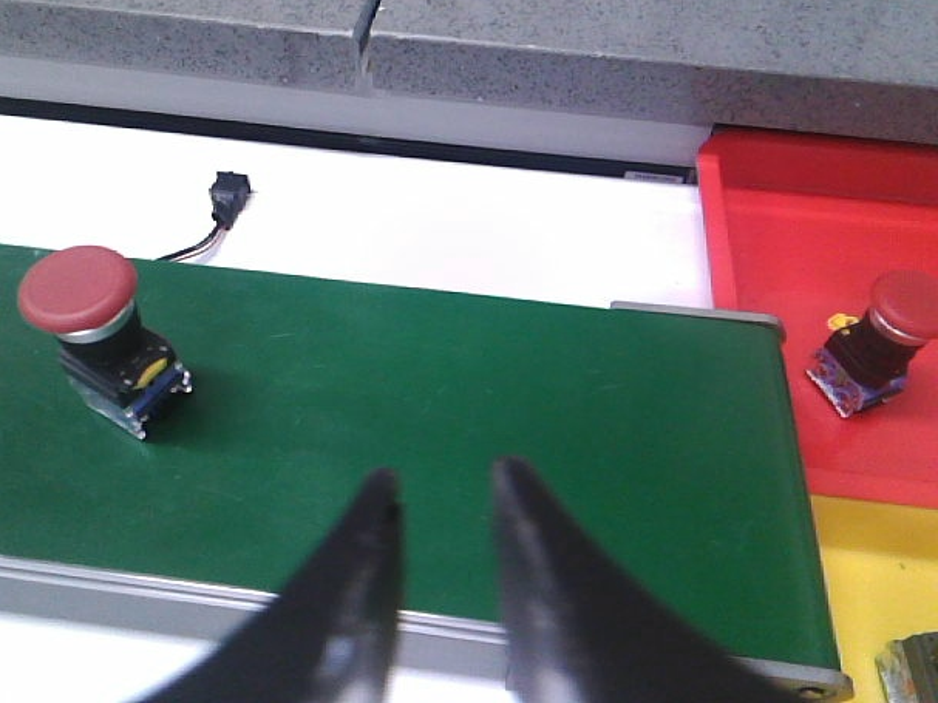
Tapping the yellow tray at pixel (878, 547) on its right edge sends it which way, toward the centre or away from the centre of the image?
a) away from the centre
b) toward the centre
b)
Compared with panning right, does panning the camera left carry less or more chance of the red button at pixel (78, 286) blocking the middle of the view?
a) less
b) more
b)
